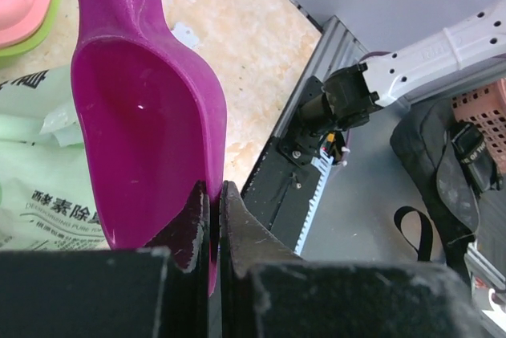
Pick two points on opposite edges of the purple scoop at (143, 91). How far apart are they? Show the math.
True size ≈ 5.7 cm
Edges: (75, 106), (215, 76)
Size in pixels = √((215 - 75)² + (106 - 76)²) = 143 px
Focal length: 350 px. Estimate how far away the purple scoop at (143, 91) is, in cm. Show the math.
Distance from the camera = focal length · true size / size in pixels = 350 · 5.7 / 143 = 14.0 cm
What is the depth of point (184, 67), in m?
0.113
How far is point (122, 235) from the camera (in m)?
0.156
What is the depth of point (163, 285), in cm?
3.3
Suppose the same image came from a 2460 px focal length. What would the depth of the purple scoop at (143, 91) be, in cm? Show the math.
Distance from the camera = focal length · true size / size in pixels = 2460 · 5.7 / 143 = 98.1 cm
